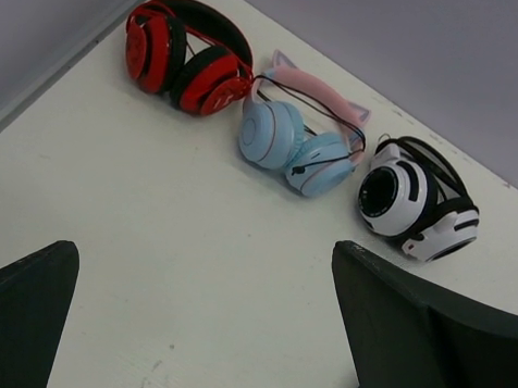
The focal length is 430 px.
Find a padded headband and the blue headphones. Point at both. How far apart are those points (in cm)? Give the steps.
Padded headband: pixel (199, 17), depth ≈ 57.8 cm
Blue headphones: pixel (318, 163), depth ≈ 47.3 cm
Offset across the image ≈ 25.0 cm
Depth offset = 57.8 − 47.3 = 10.5 cm
Total distance = √(offset across the image² + depth offset²) = √(25.0² + 10.5²) = 27.1 cm
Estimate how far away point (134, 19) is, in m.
0.489
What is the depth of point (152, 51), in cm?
46.2
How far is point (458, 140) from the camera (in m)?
0.707
